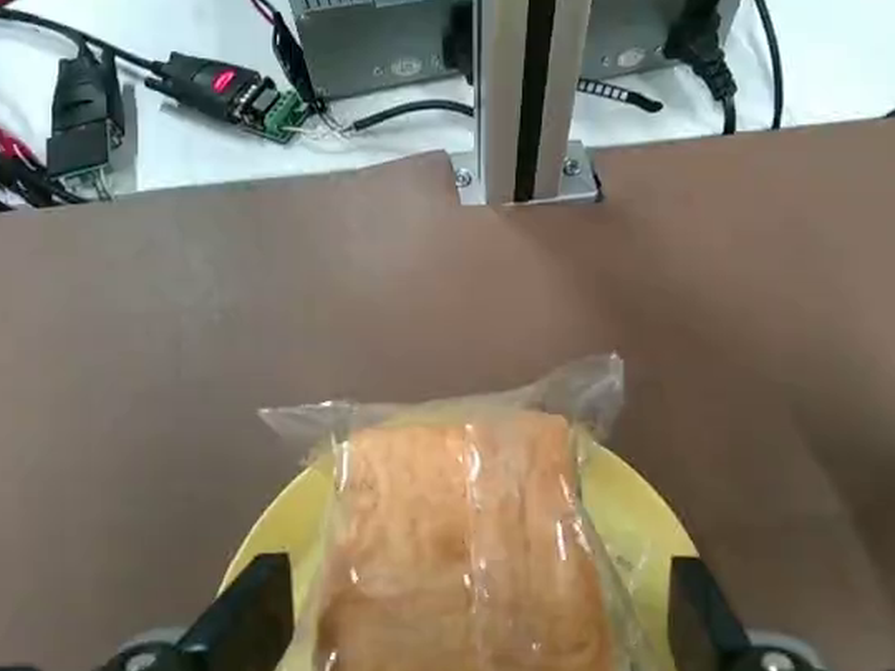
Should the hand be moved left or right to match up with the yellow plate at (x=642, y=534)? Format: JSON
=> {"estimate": "right"}
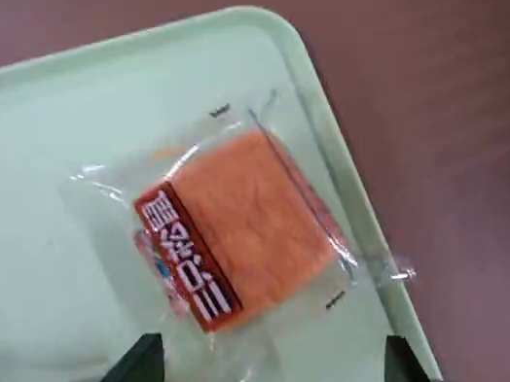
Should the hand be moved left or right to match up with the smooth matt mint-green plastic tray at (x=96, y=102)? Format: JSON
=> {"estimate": "left"}
